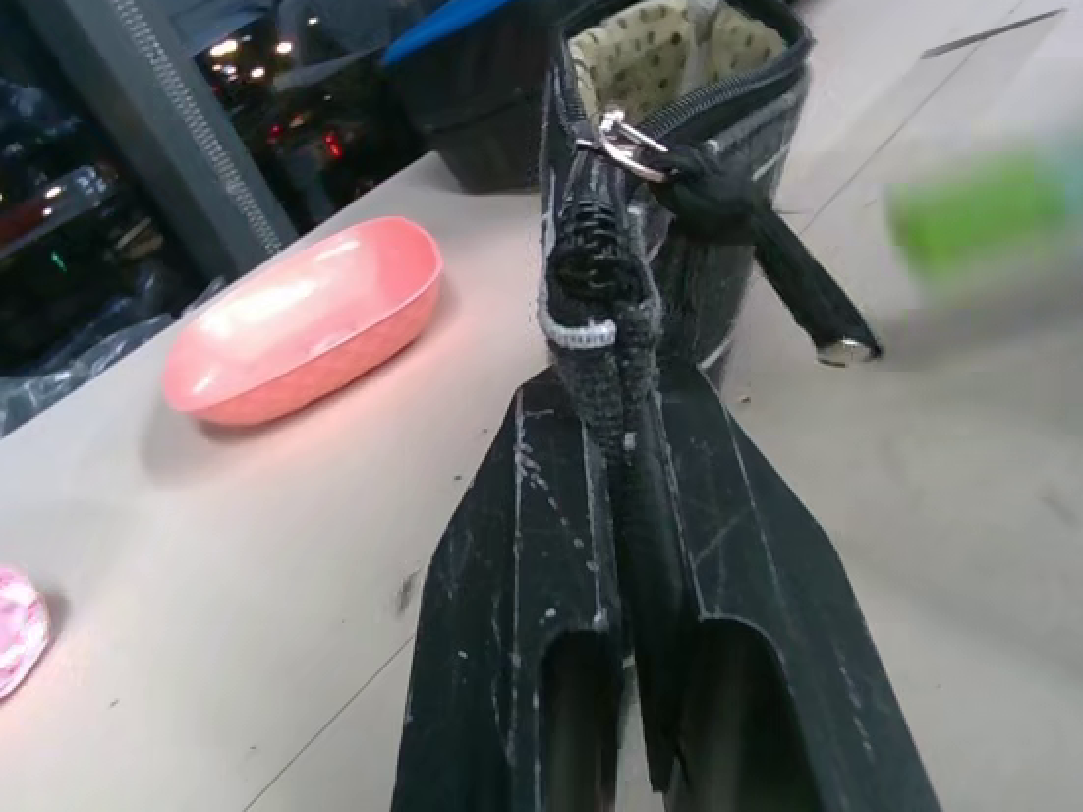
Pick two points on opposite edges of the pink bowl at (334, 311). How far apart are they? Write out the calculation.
Real size ≈ 14.6 cm
Edge pixels: (165, 396), (441, 258)
Apparent size = √((441 - 165)² + (396 - 258)²) = 309 px
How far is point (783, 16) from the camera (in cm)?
14.7
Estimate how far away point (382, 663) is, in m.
0.220
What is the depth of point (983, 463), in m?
0.196
